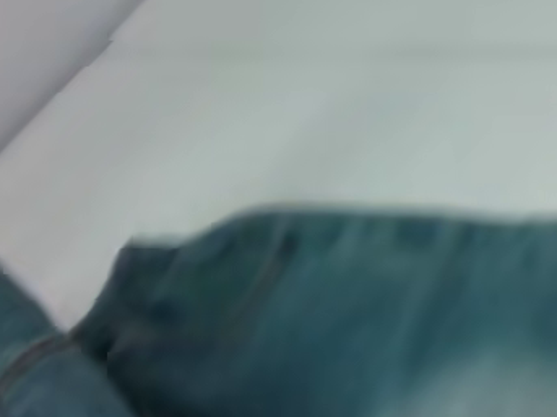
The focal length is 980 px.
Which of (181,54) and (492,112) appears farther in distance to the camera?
(181,54)

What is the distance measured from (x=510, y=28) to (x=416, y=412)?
0.268 meters

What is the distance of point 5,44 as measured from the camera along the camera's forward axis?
0.908 m

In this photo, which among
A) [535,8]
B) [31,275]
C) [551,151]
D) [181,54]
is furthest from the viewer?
[181,54]

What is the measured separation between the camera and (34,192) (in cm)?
80.8

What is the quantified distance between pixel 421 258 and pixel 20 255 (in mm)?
372

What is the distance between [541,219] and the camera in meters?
0.446

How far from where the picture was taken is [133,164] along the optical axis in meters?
0.743

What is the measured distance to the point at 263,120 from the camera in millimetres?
674

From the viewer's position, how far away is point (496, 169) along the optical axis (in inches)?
19.48

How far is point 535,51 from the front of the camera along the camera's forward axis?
54.6 centimetres

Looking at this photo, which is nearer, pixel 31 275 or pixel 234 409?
pixel 234 409

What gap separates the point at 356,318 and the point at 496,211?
86 mm

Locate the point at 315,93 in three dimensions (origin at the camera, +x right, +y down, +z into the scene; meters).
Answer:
(0.025, -0.078, 0.659)

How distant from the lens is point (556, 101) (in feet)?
1.655

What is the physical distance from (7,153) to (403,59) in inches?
16.81

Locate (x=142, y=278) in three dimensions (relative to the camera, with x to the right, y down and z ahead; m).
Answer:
(-0.081, 0.042, 0.605)

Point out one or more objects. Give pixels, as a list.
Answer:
- faded denim (497, 398)
